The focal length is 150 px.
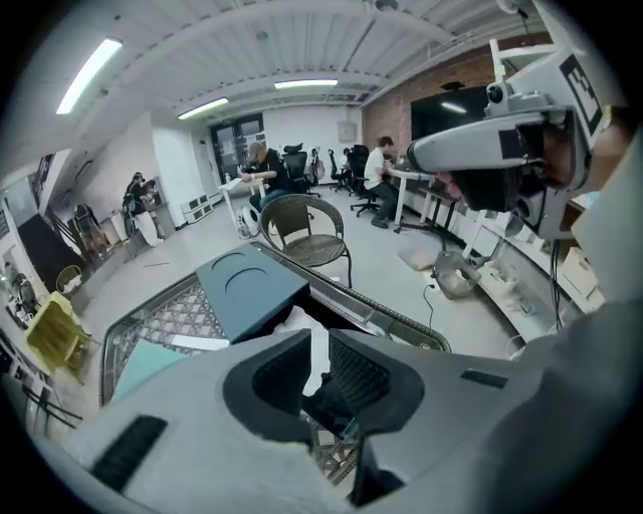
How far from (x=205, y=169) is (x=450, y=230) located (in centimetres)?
609.2

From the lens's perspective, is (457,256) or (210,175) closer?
(457,256)

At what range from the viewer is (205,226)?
268.8cm

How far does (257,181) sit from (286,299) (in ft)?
6.007

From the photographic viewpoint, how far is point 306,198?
1058mm

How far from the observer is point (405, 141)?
7.544ft

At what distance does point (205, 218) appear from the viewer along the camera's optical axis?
313.6cm

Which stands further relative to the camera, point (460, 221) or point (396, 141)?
point (396, 141)

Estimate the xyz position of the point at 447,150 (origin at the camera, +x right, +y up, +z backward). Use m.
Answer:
(0.084, 0.071, -0.072)

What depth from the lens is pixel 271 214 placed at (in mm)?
927

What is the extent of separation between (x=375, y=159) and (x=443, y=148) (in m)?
2.312

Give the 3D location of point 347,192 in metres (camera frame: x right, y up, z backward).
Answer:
(0.688, 1.736, -3.913)

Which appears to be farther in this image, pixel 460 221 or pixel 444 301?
pixel 460 221

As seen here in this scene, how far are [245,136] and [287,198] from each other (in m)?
4.782

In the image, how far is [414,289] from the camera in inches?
44.66

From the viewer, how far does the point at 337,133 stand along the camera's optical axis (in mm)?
3915

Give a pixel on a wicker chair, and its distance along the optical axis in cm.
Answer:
[306,226], 112.8 cm

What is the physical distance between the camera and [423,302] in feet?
3.348
